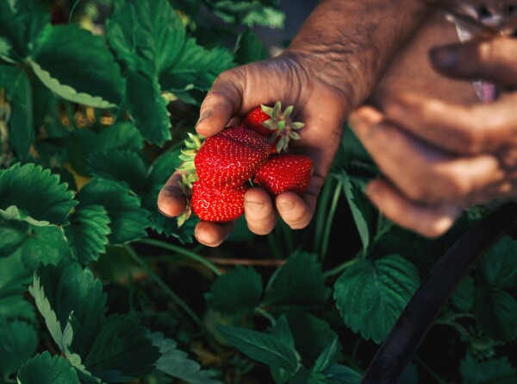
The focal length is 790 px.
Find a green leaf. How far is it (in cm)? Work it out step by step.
Location: (77, 66)
Opposite edges: (39, 38), (121, 99)
Apparent size = √((121 − 39)² + (99 − 38)²) = 102 px
True size ≈ 7.3 cm
Distance = focal length × true size / apparent size = 790 × 7.3 / 102 = 56.5 cm
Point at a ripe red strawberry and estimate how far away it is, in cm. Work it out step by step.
Location: (231, 157)
Opposite edges: (196, 172), (266, 141)
Apparent size = √((266 − 196)² + (172 − 141)²) = 77 px
True size ≈ 4.7 cm
Distance = focal length × true size / apparent size = 790 × 4.7 / 77 = 48.2 cm
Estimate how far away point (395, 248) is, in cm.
55.8
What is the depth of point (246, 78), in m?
0.510
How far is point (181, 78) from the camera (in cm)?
56.7
